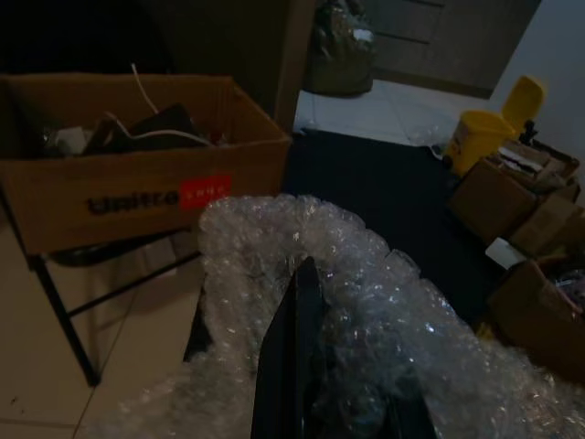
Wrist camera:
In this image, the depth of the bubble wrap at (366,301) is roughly 9.7 centimeters.
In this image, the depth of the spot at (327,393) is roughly 7.7 centimeters.
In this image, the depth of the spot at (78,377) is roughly 83.7 centimeters.
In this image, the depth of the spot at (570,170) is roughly 127.0 centimeters.
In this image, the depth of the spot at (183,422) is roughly 13.0 centimeters.
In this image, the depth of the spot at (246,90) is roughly 99.6 centimeters.
